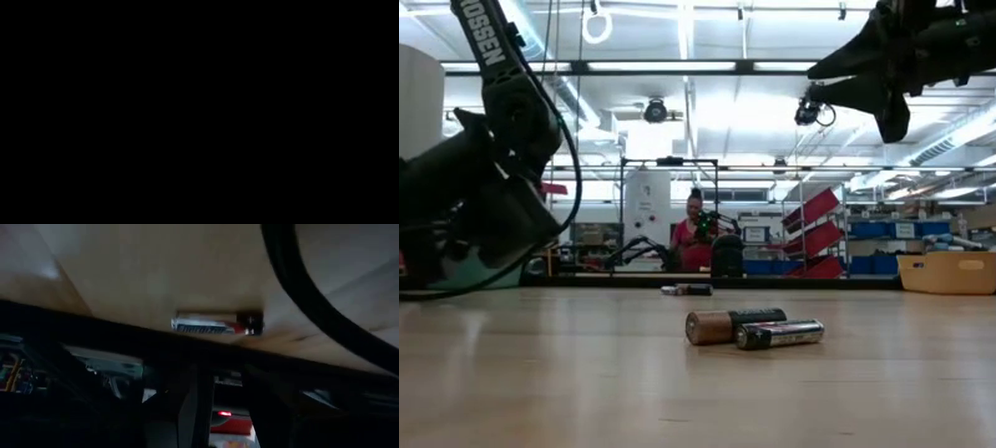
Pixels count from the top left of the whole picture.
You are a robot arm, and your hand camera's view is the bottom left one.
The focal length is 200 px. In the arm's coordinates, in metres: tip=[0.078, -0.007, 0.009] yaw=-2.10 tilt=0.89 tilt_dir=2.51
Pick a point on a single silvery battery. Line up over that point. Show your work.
Single silvery battery: pixel (215, 324)
Going straight down, the gripper lands at: (223, 329)
Offset right in the picture ≈ -0.005 m
Offset up in the picture ≈ 0.017 m
Picture right, in the arm's axes = (cos(yaw), sin(yaw)) = (cos(-2.10), sin(-2.10)) = (-0.505, -0.863)
Picture up, in the arm's axes = (-sin(yaw), cos(yaw)) = (0.863, -0.505)
Move = offset right * picture right + offset up * picture up = -0.005 * (-0.505, -0.863) + 0.017 * (0.863, -0.505) = (0.017, -0.004) m
Target = tip + move = (0.078, -0.007) + (0.017, -0.004) = (0.095, -0.011) m
Length of the move = sqrt(0.017^2 + (-0.004)^2) = 0.017 m
Lined up before the move (within 0.02 m)? 0.017 < 0.02, so yes
